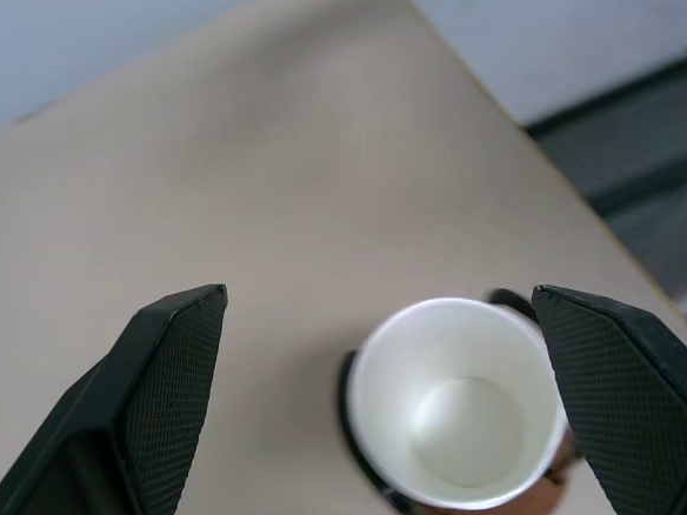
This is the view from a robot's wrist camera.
the spot at 601,35 camera distance (inches): 37.2
camera depth of the spot at 640,466 (inches): 2.7
the spot at 602,321 or the spot at 425,327 in front: spot at 602,321
camera depth of the spot at 629,492 (inches): 2.8
lens-to-spot at 579,329 distance (inches): 3.4
